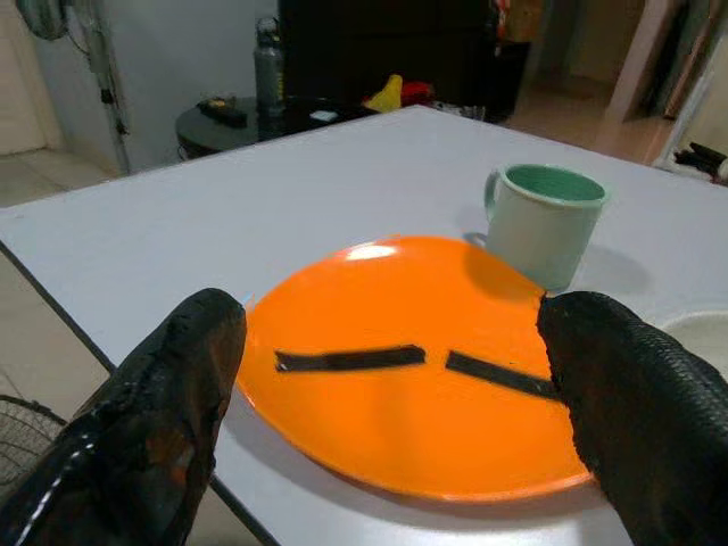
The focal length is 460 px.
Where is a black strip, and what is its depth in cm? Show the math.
Location: (405, 355)
Edge pixels: (278, 363), (425, 355)
Span in pixels = sqrt((425 - 278)^2 + (363 - 355)^2) = 147 px
Actual span ≈ 9.2 cm
Distance from the camera = focal length * actual span / span in pixels = 460 * 9.2 / 147 = 28.8 cm
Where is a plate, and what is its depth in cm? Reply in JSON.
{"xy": [430, 431], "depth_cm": 24.6}
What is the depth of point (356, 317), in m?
0.32
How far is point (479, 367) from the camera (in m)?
0.29
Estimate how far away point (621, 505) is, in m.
0.07
